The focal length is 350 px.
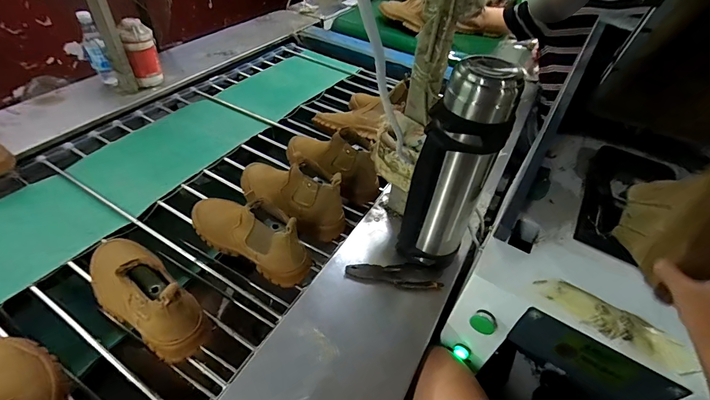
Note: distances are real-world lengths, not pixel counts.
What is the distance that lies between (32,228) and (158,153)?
346 mm

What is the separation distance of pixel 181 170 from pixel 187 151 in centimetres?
10.2

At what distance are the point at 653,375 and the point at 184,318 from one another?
68.5cm

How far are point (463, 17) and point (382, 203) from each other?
44.7cm

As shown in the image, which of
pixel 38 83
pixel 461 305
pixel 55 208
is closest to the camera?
pixel 461 305

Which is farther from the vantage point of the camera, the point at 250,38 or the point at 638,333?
the point at 250,38

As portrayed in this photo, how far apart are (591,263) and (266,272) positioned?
23.00 inches

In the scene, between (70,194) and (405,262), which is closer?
(405,262)

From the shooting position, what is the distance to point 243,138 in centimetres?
109.0

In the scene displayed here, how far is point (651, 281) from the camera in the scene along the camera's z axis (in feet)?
1.705

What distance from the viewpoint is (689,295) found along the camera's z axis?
1.431ft

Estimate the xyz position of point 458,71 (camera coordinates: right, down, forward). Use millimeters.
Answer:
(144, -180, 492)

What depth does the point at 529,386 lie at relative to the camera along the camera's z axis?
82.8cm

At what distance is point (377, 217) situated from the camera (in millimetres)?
838

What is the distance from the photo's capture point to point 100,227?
2.652ft

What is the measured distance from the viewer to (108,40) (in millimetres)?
1050

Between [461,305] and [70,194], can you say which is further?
[70,194]

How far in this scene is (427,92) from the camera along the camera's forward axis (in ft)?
2.026

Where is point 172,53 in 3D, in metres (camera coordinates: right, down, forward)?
(-0.746, -0.599, 1.440)

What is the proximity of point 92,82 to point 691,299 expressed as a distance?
1.614 m

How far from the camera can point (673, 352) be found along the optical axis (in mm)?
484

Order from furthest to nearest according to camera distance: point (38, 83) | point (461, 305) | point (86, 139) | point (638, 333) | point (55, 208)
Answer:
point (38, 83) > point (86, 139) > point (55, 208) > point (461, 305) > point (638, 333)

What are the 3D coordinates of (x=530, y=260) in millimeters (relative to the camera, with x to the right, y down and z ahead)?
(288, 99, 577)
